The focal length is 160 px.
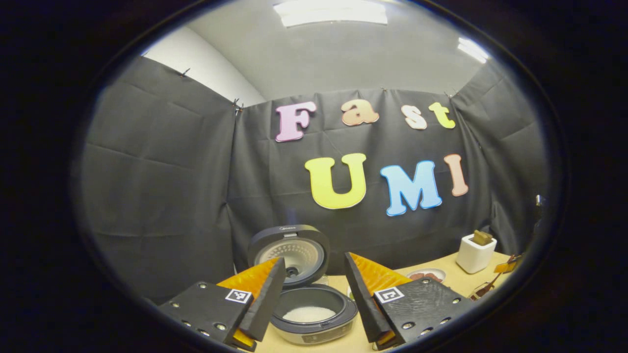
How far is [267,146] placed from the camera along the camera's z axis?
99.2cm

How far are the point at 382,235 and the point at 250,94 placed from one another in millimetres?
2783

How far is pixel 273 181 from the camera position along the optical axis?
93.0 cm

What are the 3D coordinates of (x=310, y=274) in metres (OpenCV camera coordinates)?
(-0.012, 0.316, 0.365)

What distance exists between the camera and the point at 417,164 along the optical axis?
807mm

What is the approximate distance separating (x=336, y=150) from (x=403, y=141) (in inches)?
17.52

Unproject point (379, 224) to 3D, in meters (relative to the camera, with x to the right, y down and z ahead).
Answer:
(0.349, 0.289, 0.755)

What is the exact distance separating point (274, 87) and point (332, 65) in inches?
43.99

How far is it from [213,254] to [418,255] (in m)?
1.195

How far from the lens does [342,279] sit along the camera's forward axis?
1.909 feet

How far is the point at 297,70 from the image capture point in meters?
1.949

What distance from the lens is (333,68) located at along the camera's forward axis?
1848 mm

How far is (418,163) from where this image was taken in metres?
0.804

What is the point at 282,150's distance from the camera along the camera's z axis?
3.179ft

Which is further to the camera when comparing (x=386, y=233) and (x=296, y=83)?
(x=296, y=83)

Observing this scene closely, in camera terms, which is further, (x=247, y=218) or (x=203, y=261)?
(x=247, y=218)

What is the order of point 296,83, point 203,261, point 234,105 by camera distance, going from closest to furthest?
point 203,261
point 234,105
point 296,83

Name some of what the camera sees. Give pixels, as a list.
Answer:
- rice cooker [314, 315]
- white block [474, 254]
- wooden table [456, 282]
